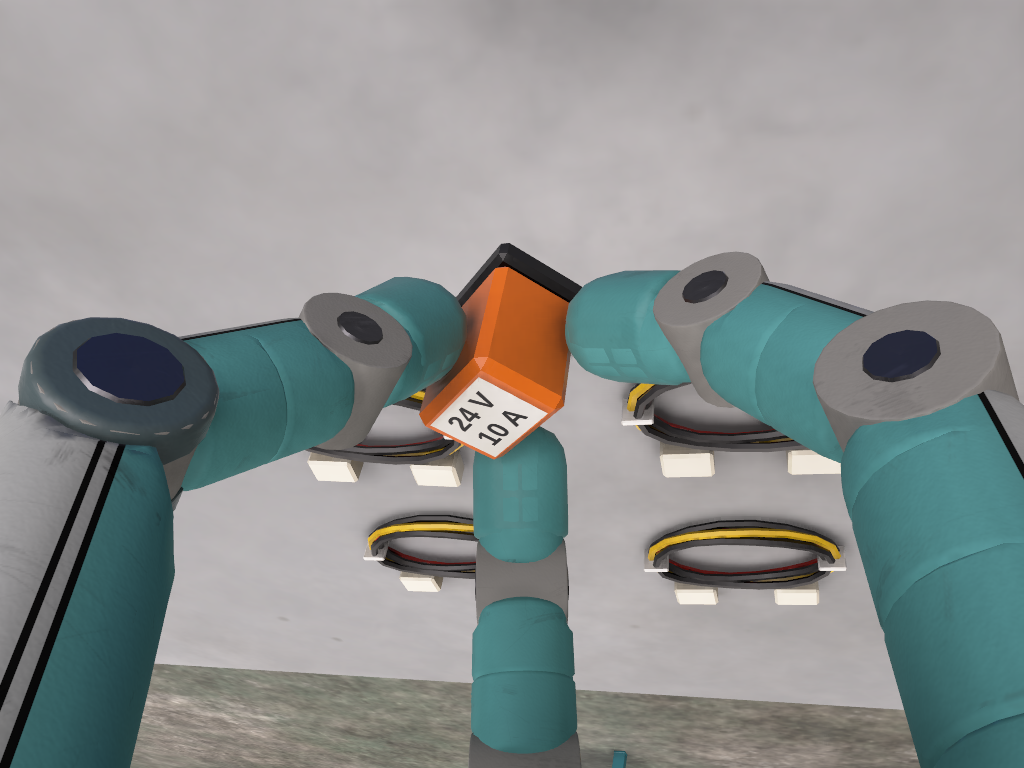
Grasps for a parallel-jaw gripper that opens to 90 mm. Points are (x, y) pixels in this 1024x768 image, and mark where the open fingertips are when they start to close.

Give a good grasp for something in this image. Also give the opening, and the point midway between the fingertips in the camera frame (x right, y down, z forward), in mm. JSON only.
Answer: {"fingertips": [[727, 517], [733, 591]], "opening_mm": 87, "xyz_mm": [124, 98, 437]}

